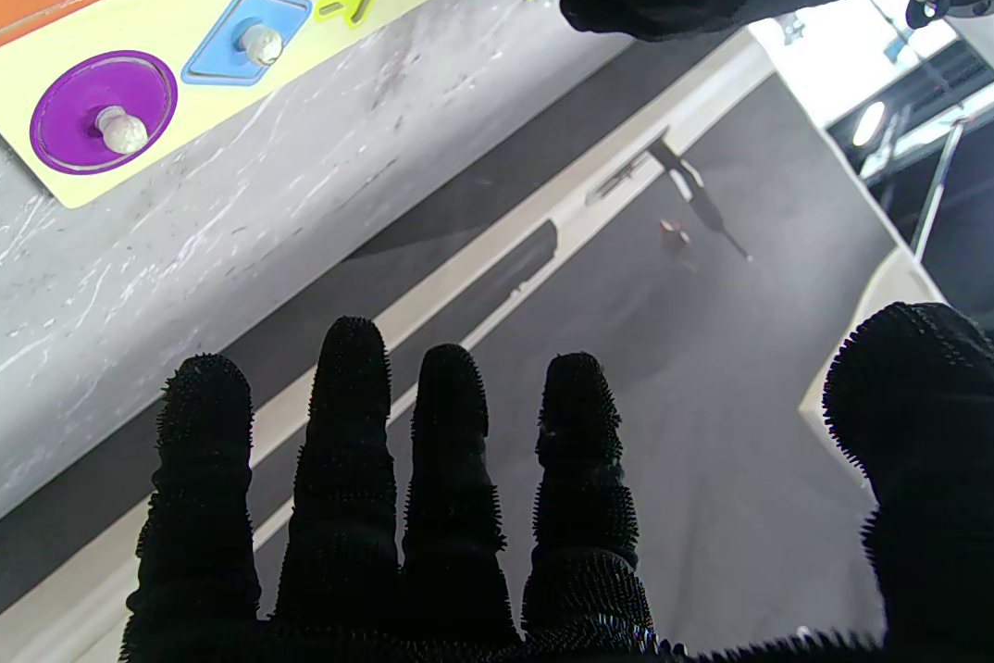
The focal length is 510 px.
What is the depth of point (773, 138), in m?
0.914
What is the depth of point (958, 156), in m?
2.969
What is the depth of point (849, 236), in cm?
93.4
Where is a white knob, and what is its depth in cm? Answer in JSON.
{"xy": [125, 133], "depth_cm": 16.2}
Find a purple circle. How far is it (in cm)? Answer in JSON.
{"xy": [121, 78], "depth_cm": 15.4}
